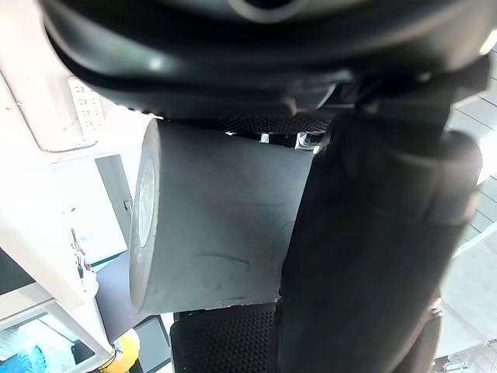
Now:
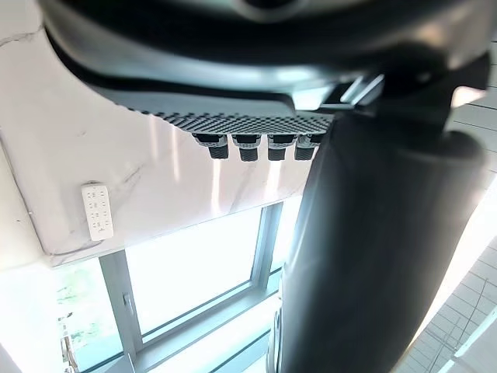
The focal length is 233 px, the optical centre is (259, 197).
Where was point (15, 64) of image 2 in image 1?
out of view
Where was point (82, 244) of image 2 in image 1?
[77, 144]
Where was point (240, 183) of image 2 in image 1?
hidden
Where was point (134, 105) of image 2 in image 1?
on the gripper
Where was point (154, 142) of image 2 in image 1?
hidden
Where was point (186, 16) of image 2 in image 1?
on the gripper
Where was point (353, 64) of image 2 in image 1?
on the gripper
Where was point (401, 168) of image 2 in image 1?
on the gripper
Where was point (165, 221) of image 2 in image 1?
hidden
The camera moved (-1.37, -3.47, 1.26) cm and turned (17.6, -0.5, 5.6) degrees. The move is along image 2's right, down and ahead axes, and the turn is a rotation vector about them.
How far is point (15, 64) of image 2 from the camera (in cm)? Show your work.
Match in image 1: out of view, so can't triangulate
Depth by eye ≈ 54.1 cm
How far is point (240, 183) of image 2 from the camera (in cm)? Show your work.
Match in image 1: hidden, so can't triangulate
Depth by eye ≈ 119.9 cm
